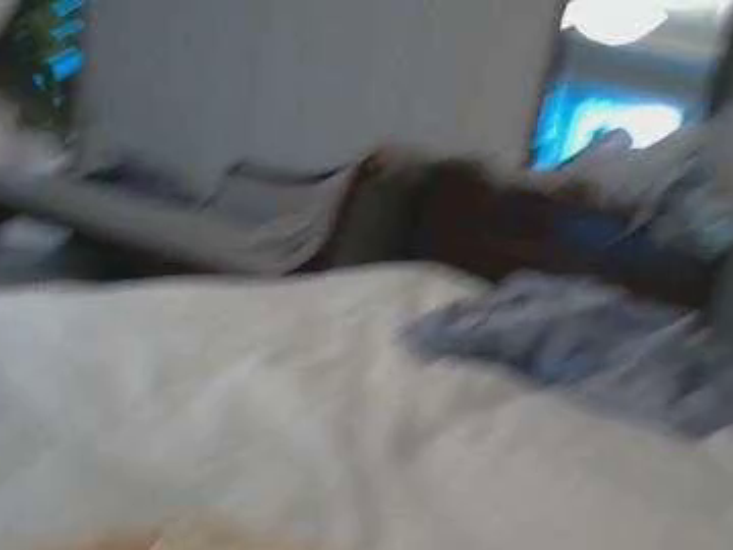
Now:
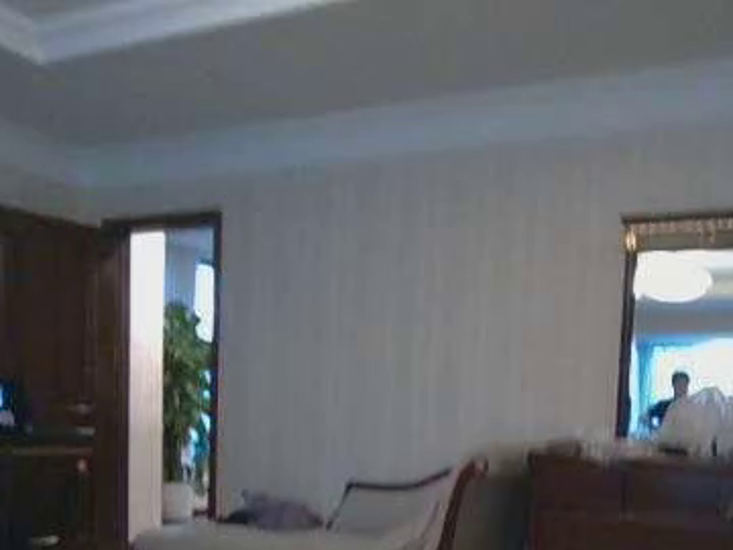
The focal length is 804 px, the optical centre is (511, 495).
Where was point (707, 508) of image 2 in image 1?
[601, 252]
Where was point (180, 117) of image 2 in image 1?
out of view
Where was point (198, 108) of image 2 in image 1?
out of view
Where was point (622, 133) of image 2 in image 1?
out of view
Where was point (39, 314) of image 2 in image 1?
out of view
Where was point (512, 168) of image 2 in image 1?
out of view
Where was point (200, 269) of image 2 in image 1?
out of view
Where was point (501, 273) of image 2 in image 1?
out of view
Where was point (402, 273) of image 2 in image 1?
out of view
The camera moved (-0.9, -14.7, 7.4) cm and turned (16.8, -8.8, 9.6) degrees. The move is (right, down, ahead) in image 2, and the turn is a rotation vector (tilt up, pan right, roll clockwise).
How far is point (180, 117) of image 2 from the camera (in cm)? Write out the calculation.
Match in image 1: out of view, so can't triangulate
Depth by eye ~ 410.8 cm
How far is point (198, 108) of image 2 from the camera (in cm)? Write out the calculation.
Match in image 1: out of view, so can't triangulate
Depth by eye ~ 397.1 cm
